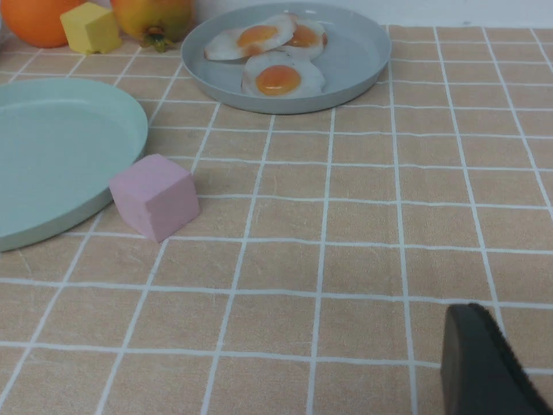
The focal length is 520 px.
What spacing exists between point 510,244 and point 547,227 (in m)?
0.029

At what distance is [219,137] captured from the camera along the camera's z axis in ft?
1.318

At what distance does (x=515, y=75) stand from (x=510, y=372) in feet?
1.394

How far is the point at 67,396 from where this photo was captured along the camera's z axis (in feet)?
0.830

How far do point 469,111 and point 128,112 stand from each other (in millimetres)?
265

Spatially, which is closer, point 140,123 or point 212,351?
point 212,351

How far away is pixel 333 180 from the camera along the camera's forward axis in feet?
1.172

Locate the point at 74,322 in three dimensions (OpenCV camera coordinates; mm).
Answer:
(-106, 61, 284)

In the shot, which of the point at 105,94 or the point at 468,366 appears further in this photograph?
the point at 105,94

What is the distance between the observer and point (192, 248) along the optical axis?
318 millimetres

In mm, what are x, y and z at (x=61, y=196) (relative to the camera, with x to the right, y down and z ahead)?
(-141, -7, 358)

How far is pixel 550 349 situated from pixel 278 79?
0.950ft

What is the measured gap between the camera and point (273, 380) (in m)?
0.251

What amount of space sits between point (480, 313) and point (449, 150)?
0.964 feet

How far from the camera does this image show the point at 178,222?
1.072 ft

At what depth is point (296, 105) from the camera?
1.346ft

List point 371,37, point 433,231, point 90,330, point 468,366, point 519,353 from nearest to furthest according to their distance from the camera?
1. point 468,366
2. point 519,353
3. point 90,330
4. point 433,231
5. point 371,37

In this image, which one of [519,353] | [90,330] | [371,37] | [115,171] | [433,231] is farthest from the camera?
[371,37]

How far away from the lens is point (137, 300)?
0.958ft

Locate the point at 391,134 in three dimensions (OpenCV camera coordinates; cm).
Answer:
(8.8, -5.6, 39.3)

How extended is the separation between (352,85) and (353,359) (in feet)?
0.773

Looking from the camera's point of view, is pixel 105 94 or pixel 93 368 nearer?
pixel 93 368

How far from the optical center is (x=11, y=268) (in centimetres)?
31.5
